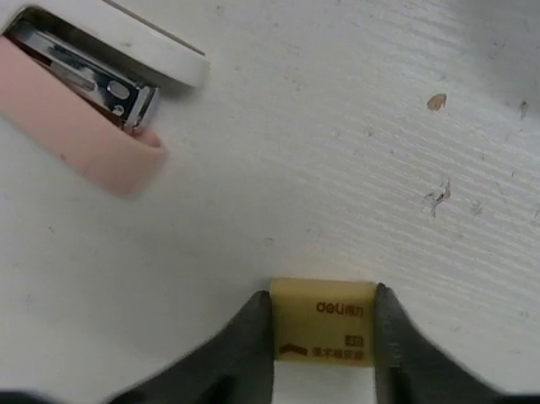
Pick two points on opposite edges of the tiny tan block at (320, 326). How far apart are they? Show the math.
Real size ≈ 2.4 cm
Edge pixels: (319, 362), (323, 280)
Size in pixels = sqrt((323 - 319)^2 + (362 - 280)^2) = 82 px
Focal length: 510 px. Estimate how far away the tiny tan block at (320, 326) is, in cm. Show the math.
Depth = focal length * real size / size in pixels = 510 * 2.4 / 82 = 14.9 cm
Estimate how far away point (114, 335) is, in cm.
15.5
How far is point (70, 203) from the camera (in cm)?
14.6
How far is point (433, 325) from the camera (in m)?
0.153
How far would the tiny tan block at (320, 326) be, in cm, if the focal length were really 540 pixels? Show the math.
Depth = focal length * real size / size in pixels = 540 * 2.4 / 82 = 15.8 cm
